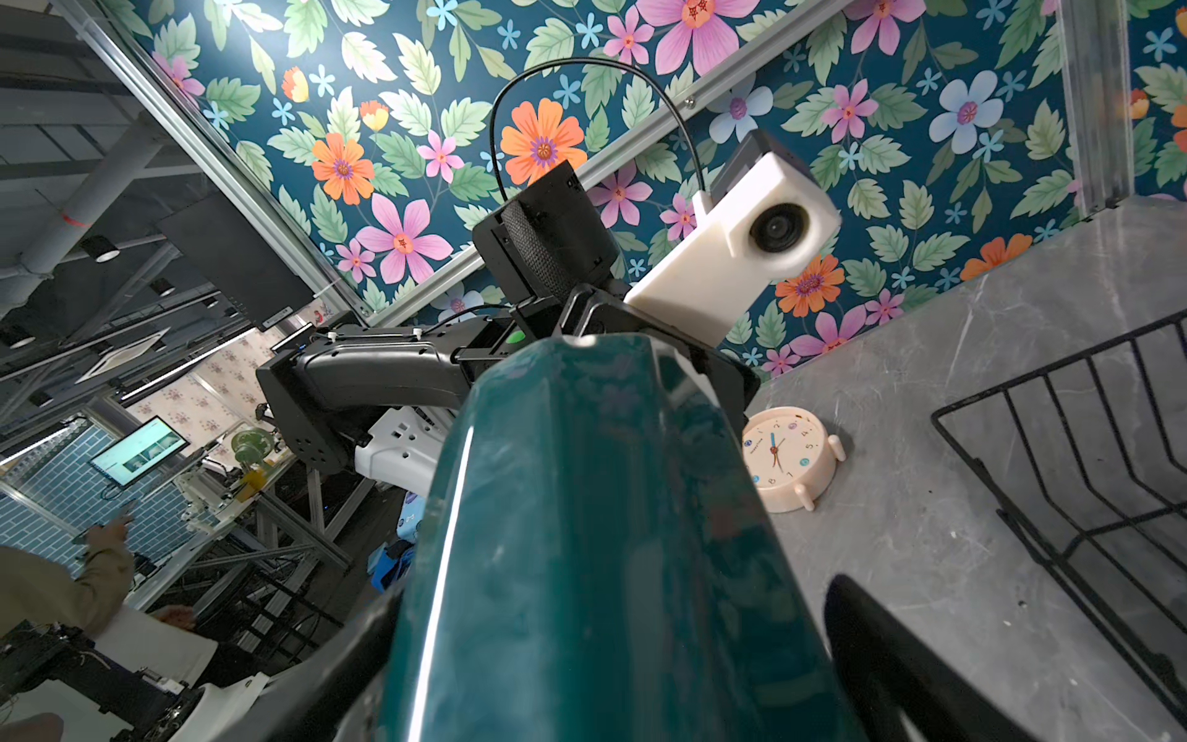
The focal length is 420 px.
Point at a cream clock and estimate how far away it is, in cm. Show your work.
Position in the image: (793, 454)
Opposite edges: (774, 408), (814, 504)
Size in pixels = √((814 - 774)² + (504 - 408)²) = 104 px
True size ≈ 12.4 cm
Distance = focal length × true size / size in pixels = 420 × 12.4 / 104 = 50.1 cm
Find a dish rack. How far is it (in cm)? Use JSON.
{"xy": [1090, 493], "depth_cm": 32.7}
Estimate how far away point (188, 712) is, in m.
0.671
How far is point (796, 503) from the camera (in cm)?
45.4
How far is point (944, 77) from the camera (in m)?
0.537
